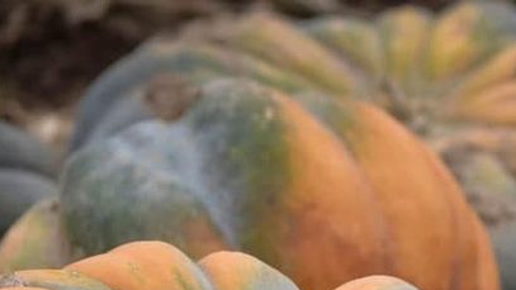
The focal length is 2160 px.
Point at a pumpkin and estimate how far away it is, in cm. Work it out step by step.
Pixel: (269, 194)
Edges: (64, 171), (474, 217)
Apparent span = sqrt((474 - 64)^2 + (217 - 171)^2) = 413 px
Physical span ≈ 26.7 cm
Distance from the camera = focal length * physical span / apparent span = 2160 * 26.7 / 413 = 139.6 cm
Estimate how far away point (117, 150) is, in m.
1.409
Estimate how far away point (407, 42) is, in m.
1.890
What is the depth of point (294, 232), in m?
1.368
